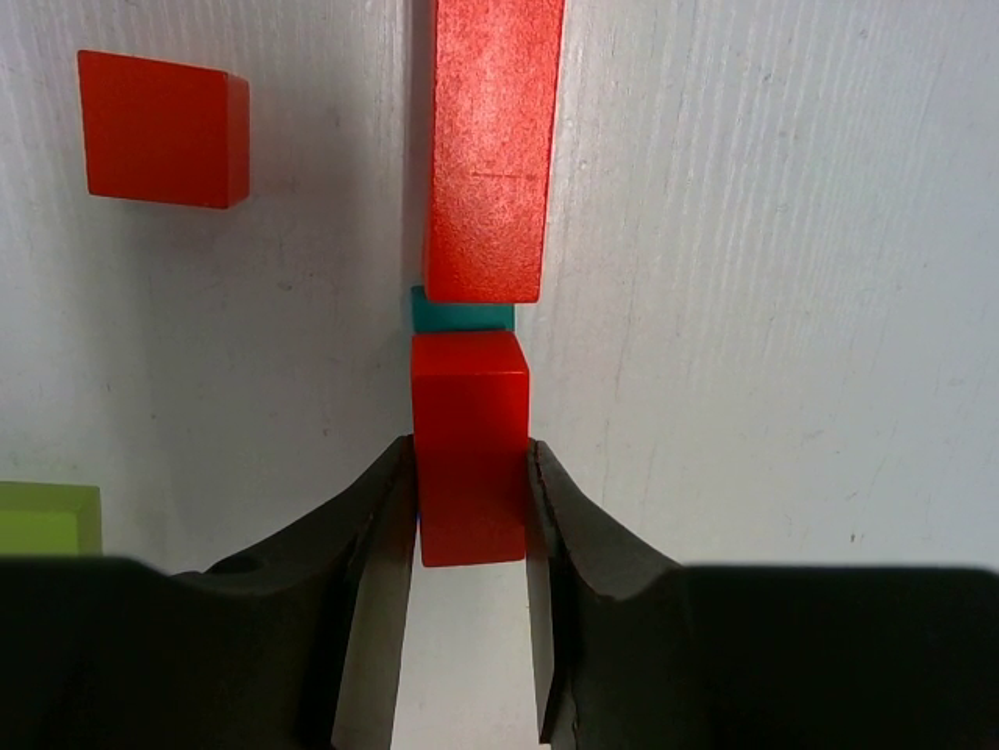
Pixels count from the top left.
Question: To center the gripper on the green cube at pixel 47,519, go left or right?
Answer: left

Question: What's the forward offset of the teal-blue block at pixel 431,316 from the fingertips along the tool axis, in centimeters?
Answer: around 2.6 centimeters

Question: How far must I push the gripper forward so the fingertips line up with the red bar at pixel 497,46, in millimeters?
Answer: around 44 millimeters

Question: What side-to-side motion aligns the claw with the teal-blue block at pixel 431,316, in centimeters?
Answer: left by 1.1 centimeters

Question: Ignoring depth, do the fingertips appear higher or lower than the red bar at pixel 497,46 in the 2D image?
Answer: lower

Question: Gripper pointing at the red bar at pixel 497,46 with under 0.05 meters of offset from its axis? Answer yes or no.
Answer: no

